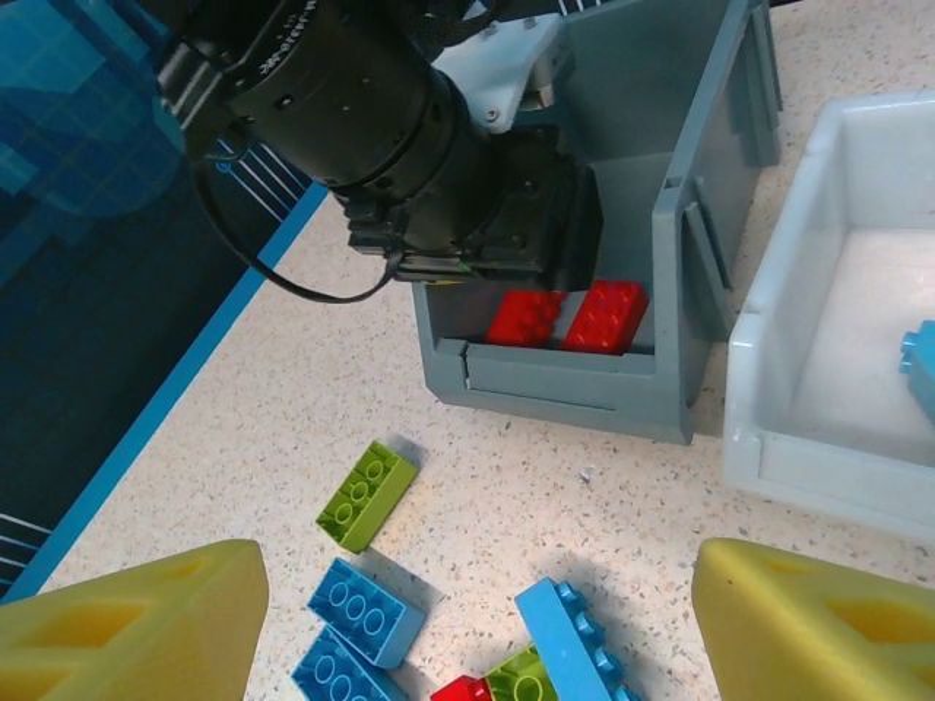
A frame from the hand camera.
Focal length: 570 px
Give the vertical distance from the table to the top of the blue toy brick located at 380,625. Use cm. 2.3 cm
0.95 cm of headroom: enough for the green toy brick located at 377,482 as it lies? No
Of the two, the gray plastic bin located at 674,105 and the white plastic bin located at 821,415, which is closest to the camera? The white plastic bin
